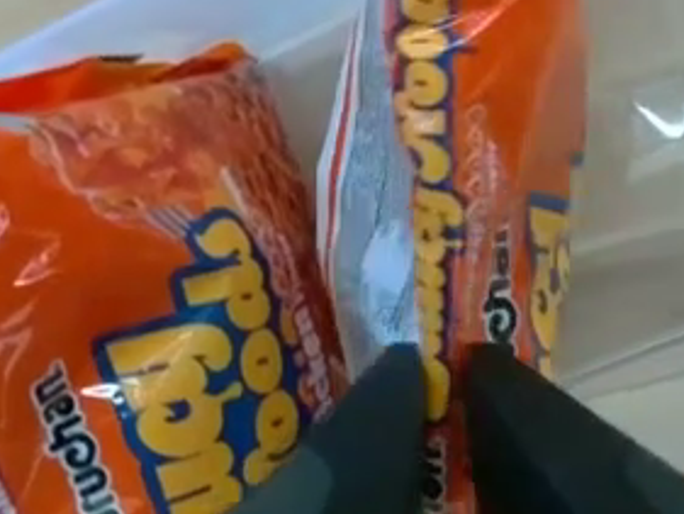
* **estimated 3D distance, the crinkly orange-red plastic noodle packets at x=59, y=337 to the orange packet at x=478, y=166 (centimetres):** 7.3
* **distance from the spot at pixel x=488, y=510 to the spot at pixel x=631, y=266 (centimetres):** 14.3
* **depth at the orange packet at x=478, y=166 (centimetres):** 9.9
